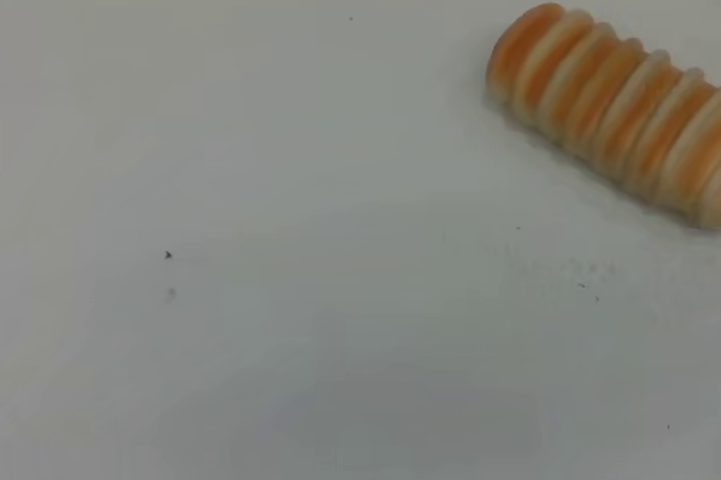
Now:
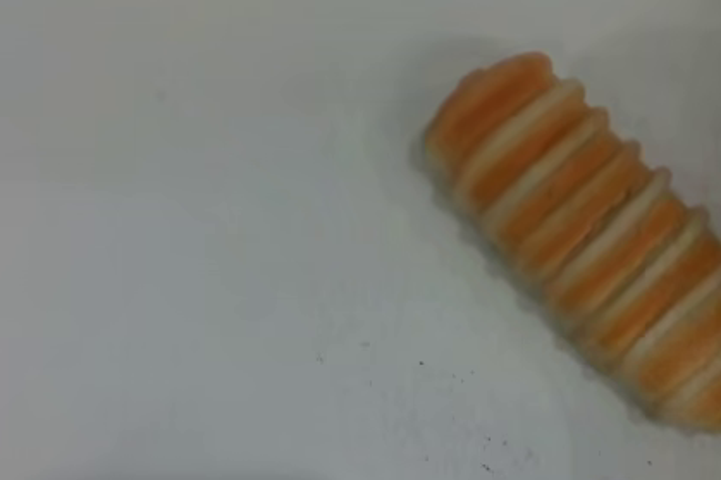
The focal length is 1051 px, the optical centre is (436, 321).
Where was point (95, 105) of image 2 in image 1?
[270, 124]
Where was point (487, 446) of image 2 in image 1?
[583, 269]
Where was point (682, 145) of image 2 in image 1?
[679, 59]
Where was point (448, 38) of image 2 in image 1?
[493, 33]
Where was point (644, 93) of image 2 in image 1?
[642, 34]
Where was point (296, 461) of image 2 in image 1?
[448, 302]
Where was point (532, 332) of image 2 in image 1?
[598, 194]
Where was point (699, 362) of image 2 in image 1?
[715, 160]
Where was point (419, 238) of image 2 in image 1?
[502, 154]
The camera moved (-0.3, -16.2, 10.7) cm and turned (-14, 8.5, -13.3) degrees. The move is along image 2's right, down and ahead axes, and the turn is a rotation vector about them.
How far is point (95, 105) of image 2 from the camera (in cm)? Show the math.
Same point in image 1: (270, 124)
Lens distortion: small
Without the rotation = (270, 124) rotated by (14, -8.5, 13.3) degrees = (173, -229)
Shift in y = -229 - 105 = -334 px
Pixels from centre = -229 - 321 = -550 px
Depth = (focal length * move down - pixels from centre * move ahead) / shift = (1051 * (-16.2) - (-550) * 10.7) / (-334) = (-17026.2 - (-5885)) / (-334) = -11141.2 / (-334) = 33.4 cm
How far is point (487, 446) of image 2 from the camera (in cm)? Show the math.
Same point in image 1: (583, 269)
Lens distortion: small
Without the rotation = (583, 269) rotated by (14, -8.5, 13.3) degrees = (468, 26)
Shift in y = 26 - 446 = -420 px
Pixels from centre = 26 - 321 = -295 px
Depth = (focal length * move down - pixels from centre * move ahead) / shift = (1051 * (-16.2) - (-295) * 10.7) / (-420) = (-17026.2 - (-3156.5)) / (-420) = -13869.7 / (-420) = 33.0 cm
